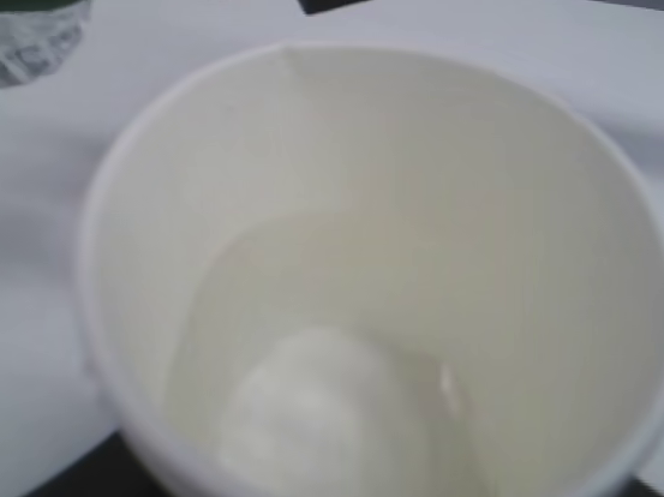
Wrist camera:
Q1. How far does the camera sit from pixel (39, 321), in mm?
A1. 231 mm

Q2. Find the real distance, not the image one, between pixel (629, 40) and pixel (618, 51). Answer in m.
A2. 0.028 m

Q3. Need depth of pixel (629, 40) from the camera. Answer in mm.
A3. 458 mm

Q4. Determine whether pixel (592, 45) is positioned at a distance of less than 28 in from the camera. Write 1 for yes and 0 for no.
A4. 1

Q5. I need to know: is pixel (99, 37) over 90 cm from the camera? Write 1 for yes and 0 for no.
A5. 0

